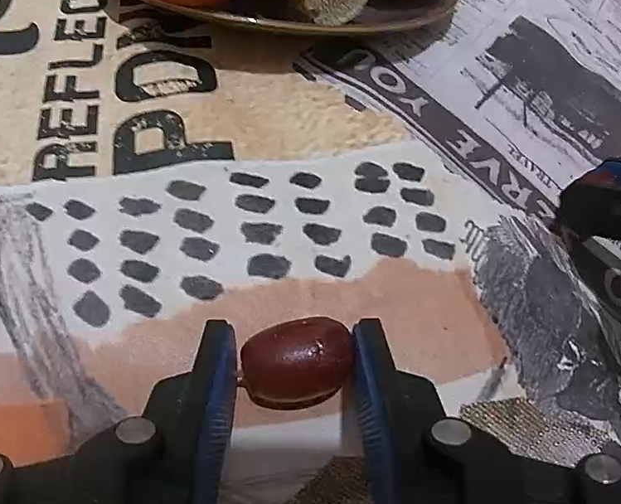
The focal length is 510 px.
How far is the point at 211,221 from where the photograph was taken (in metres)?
0.151

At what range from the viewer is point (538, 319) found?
14.9 cm

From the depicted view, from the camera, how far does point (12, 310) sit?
125 millimetres

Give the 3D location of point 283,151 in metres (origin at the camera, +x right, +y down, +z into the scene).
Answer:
(-0.009, -0.034, 0.170)

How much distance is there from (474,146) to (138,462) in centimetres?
16.7

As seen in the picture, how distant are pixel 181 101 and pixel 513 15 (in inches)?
7.65

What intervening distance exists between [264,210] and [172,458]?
93 mm

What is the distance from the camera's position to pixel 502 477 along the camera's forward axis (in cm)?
6.8

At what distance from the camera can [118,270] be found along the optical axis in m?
0.139

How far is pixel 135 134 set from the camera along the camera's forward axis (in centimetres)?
16.5

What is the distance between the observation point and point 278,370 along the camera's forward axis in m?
0.116

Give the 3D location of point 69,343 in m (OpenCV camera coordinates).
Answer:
(-0.064, 0.026, 0.124)

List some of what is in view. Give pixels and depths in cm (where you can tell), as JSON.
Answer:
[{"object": "dark red grape", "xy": [296, 363], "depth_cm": 11.6}, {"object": "brown plate", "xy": [403, 12]}]

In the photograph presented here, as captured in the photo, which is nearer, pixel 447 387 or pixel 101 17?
pixel 447 387

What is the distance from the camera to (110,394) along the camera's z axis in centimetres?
11.9

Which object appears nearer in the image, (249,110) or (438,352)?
(438,352)

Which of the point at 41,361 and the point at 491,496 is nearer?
the point at 491,496
